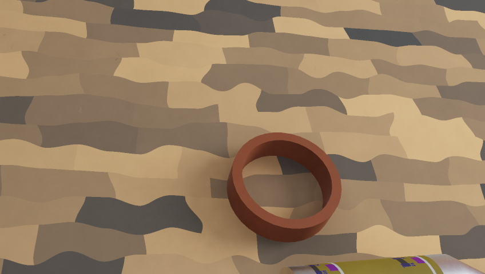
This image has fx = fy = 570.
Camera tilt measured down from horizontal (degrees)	52
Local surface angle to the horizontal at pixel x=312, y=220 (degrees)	0
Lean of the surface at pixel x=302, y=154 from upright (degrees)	0
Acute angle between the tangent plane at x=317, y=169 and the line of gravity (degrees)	0
